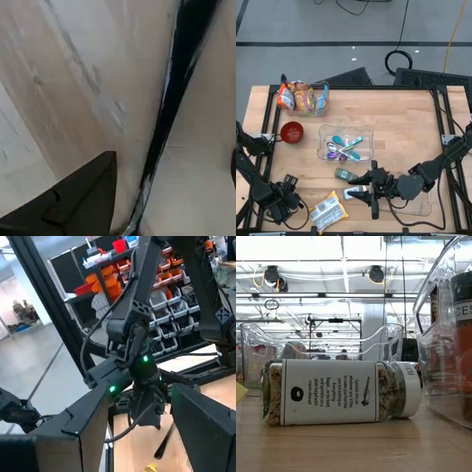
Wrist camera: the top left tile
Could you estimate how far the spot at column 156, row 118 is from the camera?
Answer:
Estimated at 4.0 inches.
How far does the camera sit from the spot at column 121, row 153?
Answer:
Approximately 4.2 inches.
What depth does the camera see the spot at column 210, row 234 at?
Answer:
4.5 inches or so.
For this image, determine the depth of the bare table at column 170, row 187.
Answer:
Roughly 4.3 inches.
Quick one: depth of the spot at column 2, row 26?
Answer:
Close to 3.8 inches.
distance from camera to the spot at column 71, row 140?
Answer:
Close to 4.3 inches.
